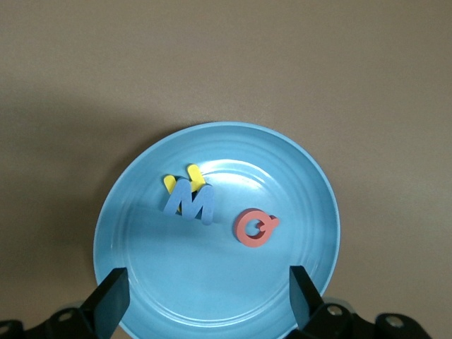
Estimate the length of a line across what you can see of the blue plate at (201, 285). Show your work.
Real size ≈ 19.2 cm
Edge pixels: (96, 230), (339, 230)
Apparent size = 339 − 96 = 243 px
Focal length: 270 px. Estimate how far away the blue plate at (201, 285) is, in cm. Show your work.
Depth = focal length × real size / apparent size = 270 × 19.2 / 243 = 21.3 cm
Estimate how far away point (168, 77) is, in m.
0.21
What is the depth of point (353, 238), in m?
0.27
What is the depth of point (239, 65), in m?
0.22
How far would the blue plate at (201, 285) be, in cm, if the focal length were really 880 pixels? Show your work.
Depth = focal length × real size / apparent size = 880 × 19.2 / 243 = 69.5 cm
